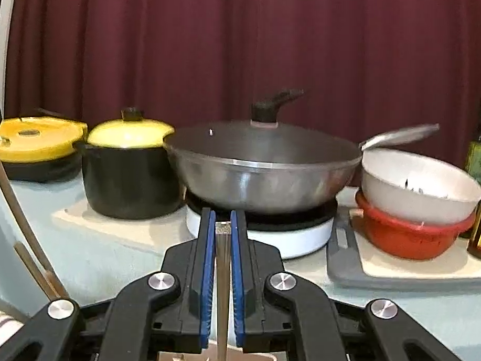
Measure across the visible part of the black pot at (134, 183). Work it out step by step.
True span: about 21.9 cm
Edges: (122, 109), (137, 220)
Apparent span = sqrt((137 - 122)^2 + (220 - 109)^2) = 112 px
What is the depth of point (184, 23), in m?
0.895
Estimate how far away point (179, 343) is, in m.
0.064
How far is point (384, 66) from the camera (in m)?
0.750
